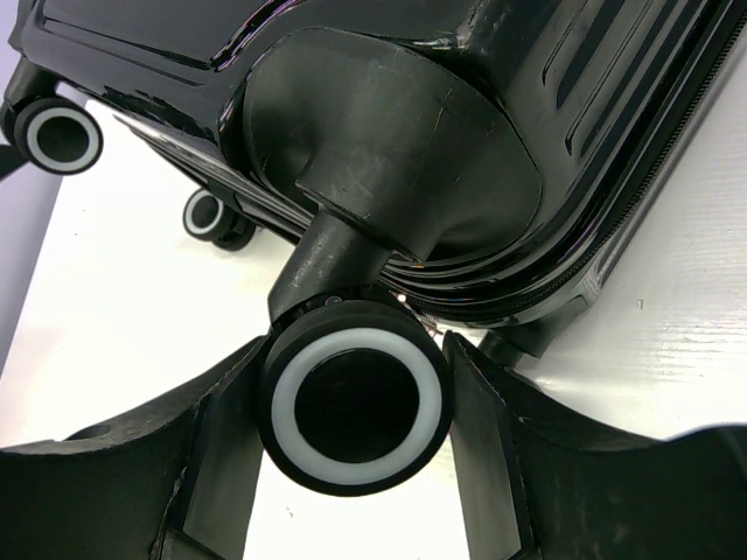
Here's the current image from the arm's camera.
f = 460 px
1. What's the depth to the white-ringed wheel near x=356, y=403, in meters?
0.112 m.
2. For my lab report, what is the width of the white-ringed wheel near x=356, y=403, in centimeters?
4.8 cm.
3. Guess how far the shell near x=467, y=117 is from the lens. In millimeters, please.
106 mm.
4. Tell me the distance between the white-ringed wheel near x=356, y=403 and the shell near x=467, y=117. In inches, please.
2.9 in.
